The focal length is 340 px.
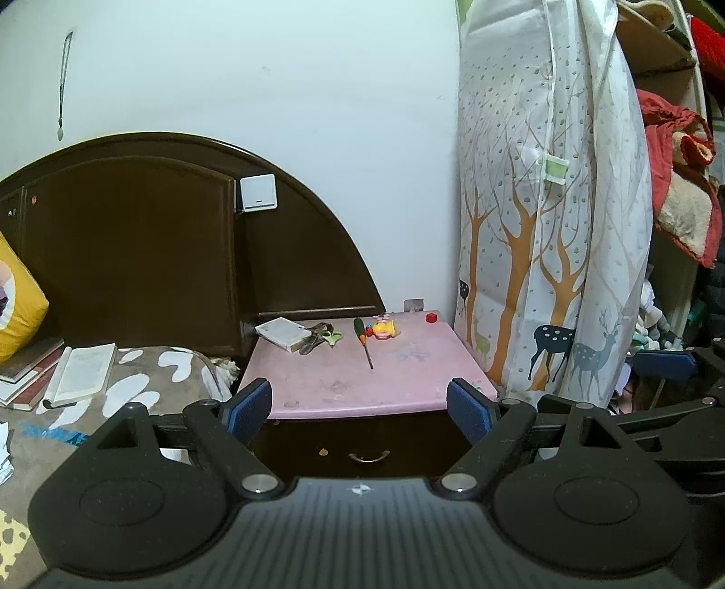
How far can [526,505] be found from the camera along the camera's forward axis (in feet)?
0.160

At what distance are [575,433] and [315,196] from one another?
772 millimetres

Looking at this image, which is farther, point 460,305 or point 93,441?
point 460,305

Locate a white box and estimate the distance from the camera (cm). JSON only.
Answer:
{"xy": [282, 332], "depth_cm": 78.5}

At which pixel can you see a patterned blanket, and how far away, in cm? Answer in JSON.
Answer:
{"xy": [135, 385], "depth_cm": 54.1}

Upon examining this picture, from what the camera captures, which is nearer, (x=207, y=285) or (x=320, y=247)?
(x=207, y=285)

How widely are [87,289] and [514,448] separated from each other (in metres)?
0.915

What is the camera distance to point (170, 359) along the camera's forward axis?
0.626 m

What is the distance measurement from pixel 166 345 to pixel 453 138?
84.7 centimetres

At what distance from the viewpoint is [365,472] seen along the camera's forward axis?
24.10 inches

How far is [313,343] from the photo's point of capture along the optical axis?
75.3 cm

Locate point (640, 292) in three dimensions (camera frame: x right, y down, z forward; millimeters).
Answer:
(416, -14, 373)

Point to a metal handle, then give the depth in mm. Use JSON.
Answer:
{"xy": [364, 461], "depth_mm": 589}

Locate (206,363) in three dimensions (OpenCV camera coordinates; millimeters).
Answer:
(-318, 127, 647)

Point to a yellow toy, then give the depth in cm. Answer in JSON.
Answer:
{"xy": [383, 330], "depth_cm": 78.2}

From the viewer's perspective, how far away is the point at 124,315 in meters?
0.660

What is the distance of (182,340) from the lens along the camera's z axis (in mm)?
679

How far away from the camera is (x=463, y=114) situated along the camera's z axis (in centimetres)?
58.8

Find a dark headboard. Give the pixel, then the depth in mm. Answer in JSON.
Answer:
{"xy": [135, 236], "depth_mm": 641}

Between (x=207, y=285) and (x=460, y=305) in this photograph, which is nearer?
(x=207, y=285)

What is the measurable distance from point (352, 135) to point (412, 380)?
22.33 inches

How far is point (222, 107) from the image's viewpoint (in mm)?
676

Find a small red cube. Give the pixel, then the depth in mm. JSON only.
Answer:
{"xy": [432, 317], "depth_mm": 850}
